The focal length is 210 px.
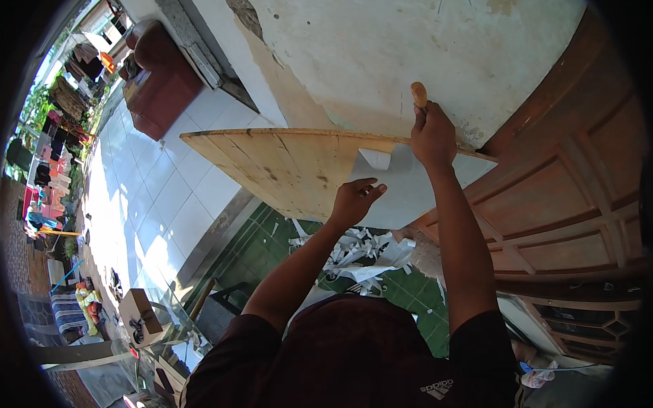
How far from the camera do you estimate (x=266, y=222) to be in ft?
5.24

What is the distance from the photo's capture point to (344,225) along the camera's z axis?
46.5 centimetres

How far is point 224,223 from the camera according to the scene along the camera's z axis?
1350mm

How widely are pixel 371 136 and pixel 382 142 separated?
0.087 ft

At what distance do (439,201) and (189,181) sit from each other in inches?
68.38

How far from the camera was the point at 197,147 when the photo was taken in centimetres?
51.9

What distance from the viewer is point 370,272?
53.17 inches

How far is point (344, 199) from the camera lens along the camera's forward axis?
0.47 m

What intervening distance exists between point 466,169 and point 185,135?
74.1 centimetres

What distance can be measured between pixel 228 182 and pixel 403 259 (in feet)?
4.45

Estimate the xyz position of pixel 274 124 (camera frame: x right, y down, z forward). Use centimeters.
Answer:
(-39.1, -60.0, 150.0)

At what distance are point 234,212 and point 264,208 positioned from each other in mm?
243

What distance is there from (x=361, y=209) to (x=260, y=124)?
1388mm

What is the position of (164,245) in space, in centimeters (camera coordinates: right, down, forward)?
(-136.2, 34.4, 139.3)

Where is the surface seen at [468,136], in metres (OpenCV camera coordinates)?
(0.312, -0.150, 0.380)

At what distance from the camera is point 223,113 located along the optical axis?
159.8 cm

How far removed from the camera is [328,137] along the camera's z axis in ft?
1.38

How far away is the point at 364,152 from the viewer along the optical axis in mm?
443
